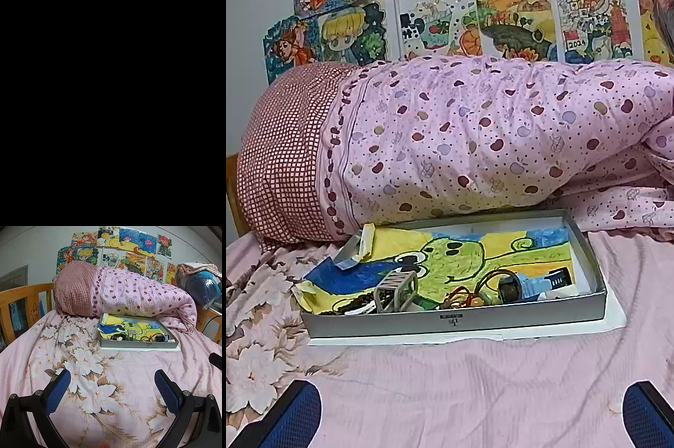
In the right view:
For this image, determine the depth of the blue watch at column 537, row 285. (Unit: centimetres)
about 35.8 centimeters
For this image, determine the depth of the metal clip at column 396, row 292. (Unit: centimetres)
about 37.8 centimeters
For this image, determine the depth of the shallow grey tray at column 455, row 324. (Unit: centimetres)
about 36.7 centimeters
For this image, determine the depth of the point at column 652, row 139. (Unit: centimetres)
about 47.5 centimeters
For this image, determine the depth of the point at column 539, row 253. (Unit: centimetres)
about 50.5 centimeters
For this image, determine the depth of the point at column 565, row 123. (Unit: centimetres)
about 47.2 centimeters
